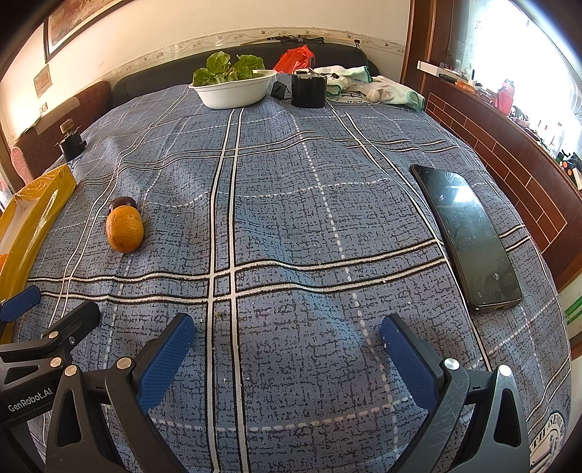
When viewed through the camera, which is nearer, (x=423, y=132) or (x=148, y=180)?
(x=148, y=180)

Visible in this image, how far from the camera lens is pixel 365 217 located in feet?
0.525

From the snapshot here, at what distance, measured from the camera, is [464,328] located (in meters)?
0.099

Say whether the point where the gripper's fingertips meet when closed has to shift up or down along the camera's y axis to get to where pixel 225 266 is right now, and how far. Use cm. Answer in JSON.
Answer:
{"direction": "up", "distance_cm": 2.7}

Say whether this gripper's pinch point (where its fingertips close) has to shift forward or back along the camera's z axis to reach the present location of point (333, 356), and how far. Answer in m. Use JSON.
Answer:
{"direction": "back", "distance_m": 0.027}

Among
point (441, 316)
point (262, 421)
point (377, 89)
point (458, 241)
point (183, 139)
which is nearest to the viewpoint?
point (262, 421)

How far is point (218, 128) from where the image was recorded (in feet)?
0.847

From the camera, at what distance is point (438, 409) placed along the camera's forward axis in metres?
0.041

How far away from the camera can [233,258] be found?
0.136m

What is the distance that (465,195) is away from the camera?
0.174 meters

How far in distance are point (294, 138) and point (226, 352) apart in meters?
0.213

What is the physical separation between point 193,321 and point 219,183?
11.9 cm

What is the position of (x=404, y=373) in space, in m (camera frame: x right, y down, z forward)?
(0.051, 0.053, 0.076)

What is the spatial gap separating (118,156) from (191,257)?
9.72 inches

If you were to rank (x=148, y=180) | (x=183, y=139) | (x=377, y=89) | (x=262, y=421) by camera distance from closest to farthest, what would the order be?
(x=262, y=421), (x=148, y=180), (x=183, y=139), (x=377, y=89)

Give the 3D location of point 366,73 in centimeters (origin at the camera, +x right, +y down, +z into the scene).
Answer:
(16.3, -36.5, 32.9)

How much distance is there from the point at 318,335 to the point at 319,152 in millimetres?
168

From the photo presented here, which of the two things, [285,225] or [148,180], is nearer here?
[285,225]

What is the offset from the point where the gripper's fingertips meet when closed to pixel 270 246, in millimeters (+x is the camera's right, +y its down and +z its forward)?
(-12, -40, 13)

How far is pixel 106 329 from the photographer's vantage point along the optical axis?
0.105 m

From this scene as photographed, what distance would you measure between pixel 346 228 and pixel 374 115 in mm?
258

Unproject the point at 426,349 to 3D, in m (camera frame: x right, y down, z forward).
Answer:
(0.056, 0.039, 0.070)

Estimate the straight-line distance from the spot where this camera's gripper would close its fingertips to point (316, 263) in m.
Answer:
0.035

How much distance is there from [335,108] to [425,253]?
284 mm

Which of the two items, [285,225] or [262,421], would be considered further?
[285,225]

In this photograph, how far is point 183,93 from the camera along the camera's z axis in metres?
0.432

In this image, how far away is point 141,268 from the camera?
0.134 meters
